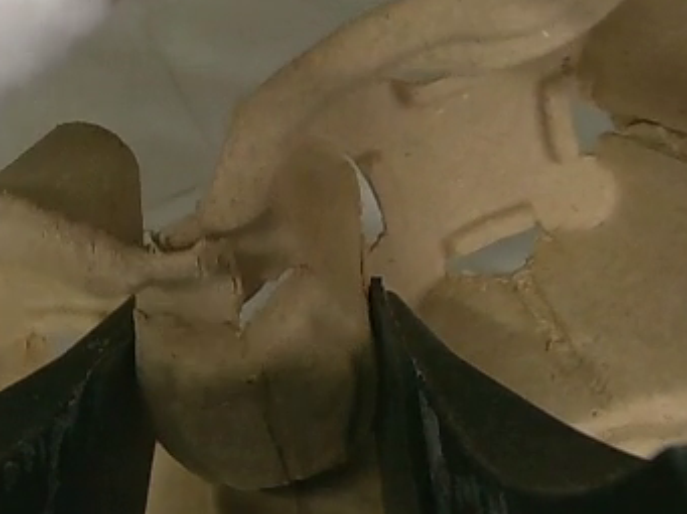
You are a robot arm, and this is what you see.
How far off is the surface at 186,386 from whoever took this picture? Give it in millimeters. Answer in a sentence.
The camera is separated from the surface at 186,386 by 122 mm.

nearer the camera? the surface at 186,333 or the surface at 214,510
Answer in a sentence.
In this photo, of the surface at 186,333 and the surface at 214,510, the one closer to the camera is the surface at 186,333.

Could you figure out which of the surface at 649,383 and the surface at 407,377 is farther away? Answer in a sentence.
Between the surface at 649,383 and the surface at 407,377, the more distant from the lens is the surface at 649,383.

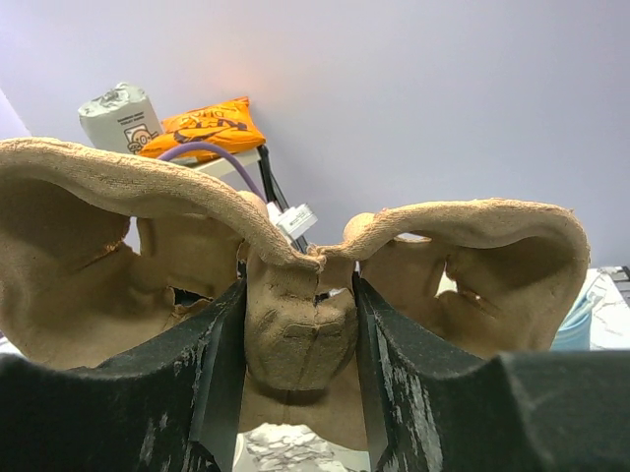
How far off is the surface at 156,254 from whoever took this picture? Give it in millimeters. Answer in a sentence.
The camera is separated from the surface at 156,254 by 153 mm.

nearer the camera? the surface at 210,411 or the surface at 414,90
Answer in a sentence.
In this photo, of the surface at 210,411 and the surface at 414,90, the one closer to the camera is the surface at 210,411.

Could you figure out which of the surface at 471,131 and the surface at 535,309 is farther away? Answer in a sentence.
Between the surface at 471,131 and the surface at 535,309, the more distant from the lens is the surface at 471,131.

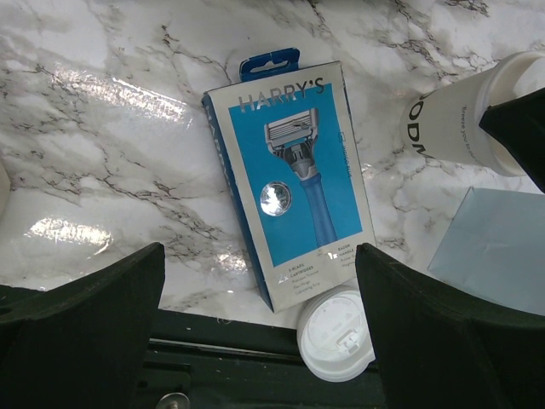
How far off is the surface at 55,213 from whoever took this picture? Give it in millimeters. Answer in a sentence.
The camera is separated from the surface at 55,213 by 248 mm.

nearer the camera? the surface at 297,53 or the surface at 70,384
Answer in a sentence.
In this photo, of the surface at 297,53 and the surface at 70,384, the one closer to the camera is the surface at 70,384.

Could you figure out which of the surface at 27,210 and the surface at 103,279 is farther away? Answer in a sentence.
Between the surface at 27,210 and the surface at 103,279, the more distant from the lens is the surface at 27,210.

